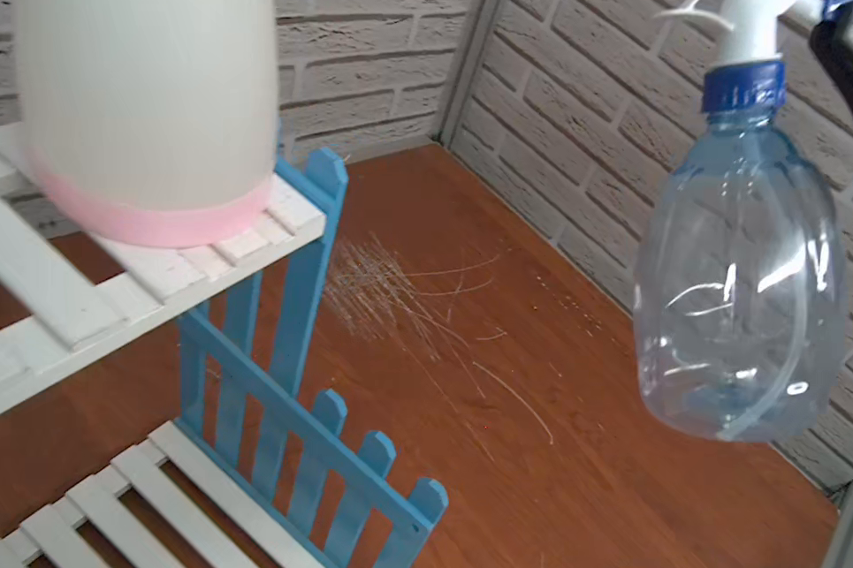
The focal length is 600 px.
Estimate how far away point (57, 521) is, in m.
0.395
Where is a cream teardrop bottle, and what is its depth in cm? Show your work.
Pixel: (144, 25)
Opposite edges: (15, 29), (273, 21)
Span in pixels = sqrt((273 - 15)^2 + (29 - 21)^2) = 258 px
Actual span: about 7.6 cm
Depth = focal length * actual span / span in pixels = 600 * 7.6 / 258 = 17.7 cm
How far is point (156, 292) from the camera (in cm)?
20.8
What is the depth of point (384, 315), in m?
0.640
